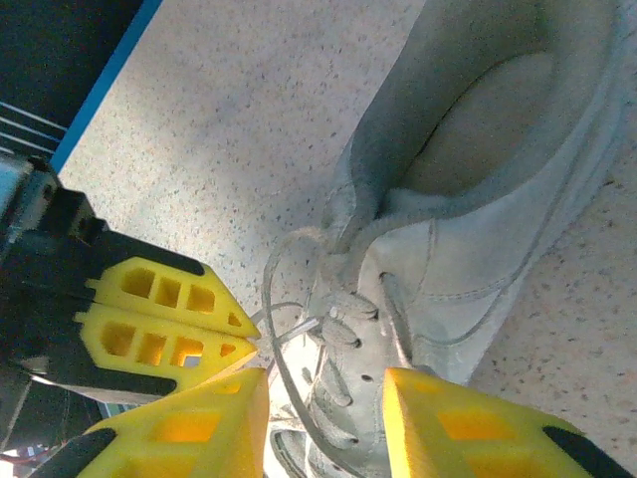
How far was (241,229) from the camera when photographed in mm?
289

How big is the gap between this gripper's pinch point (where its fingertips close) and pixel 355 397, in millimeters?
44

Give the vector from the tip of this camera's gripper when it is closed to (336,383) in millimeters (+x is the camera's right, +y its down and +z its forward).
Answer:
(4, 13, 38)

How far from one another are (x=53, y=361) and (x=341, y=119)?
0.687ft

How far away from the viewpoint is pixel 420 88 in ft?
0.468

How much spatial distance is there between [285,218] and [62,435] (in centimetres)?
26.7

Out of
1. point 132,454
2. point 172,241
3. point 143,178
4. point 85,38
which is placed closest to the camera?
point 132,454

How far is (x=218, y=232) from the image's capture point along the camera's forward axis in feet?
0.989

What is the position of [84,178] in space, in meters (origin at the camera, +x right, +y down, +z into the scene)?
(-0.264, -0.072, 0.433)

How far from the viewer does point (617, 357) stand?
0.529 feet

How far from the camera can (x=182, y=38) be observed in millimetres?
385

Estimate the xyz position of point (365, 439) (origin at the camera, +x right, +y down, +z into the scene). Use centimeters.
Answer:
(1.6, 6.8, 13.3)

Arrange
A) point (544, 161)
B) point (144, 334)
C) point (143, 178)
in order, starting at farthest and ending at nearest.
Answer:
point (143, 178) > point (144, 334) > point (544, 161)

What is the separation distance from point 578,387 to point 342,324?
0.391 feet

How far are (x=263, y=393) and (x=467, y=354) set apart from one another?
3.11 inches

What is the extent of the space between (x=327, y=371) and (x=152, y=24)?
44.6 centimetres

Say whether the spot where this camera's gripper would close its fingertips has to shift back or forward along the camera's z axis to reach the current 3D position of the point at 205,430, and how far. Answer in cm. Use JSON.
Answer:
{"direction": "back", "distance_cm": 2.0}

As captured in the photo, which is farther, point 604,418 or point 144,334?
point 604,418

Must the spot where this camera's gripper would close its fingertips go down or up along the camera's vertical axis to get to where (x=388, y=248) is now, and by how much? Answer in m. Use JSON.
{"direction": "up", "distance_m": 0.033}

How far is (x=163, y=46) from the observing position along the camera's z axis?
0.400 meters

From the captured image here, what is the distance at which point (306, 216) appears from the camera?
10.26 inches

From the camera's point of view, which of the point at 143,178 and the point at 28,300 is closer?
the point at 28,300

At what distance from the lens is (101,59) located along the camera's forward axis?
1.581 ft

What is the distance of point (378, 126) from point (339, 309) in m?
0.069

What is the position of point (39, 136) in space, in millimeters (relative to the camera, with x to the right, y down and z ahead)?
(-359, -136, 494)

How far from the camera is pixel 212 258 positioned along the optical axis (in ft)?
0.983

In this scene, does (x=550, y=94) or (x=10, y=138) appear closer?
(x=550, y=94)
